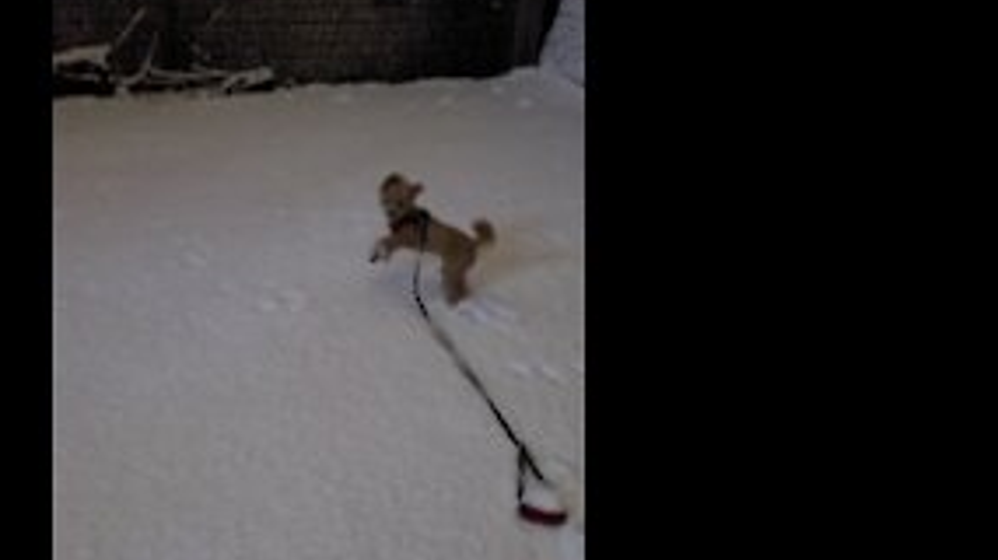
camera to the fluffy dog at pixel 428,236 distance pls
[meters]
4.80
